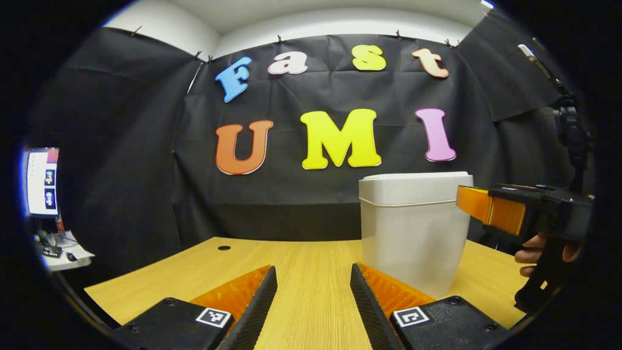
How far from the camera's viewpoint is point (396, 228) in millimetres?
232

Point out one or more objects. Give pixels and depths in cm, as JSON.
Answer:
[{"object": "desk", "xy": [307, 267], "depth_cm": 46.6}]

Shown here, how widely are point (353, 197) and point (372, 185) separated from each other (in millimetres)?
468

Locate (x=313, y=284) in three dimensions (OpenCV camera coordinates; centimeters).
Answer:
(0.4, 28.1, 37.2)

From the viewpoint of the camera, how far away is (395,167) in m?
0.73

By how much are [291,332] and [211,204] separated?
0.71 meters

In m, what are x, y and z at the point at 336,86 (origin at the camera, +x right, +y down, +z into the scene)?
(0.118, -0.478, 0.820)

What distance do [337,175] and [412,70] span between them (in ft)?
2.61

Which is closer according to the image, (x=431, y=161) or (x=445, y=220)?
(x=445, y=220)

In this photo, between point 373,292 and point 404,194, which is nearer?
point 373,292

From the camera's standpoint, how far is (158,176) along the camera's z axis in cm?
73.1

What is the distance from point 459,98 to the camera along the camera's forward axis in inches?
27.79

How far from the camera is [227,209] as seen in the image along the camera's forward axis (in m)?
0.76

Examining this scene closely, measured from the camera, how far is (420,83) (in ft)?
2.54

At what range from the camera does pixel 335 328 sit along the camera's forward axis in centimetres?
21.2

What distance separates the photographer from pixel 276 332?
0.663 feet

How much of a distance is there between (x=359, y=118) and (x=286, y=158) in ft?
1.20

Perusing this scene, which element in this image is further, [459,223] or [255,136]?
[255,136]
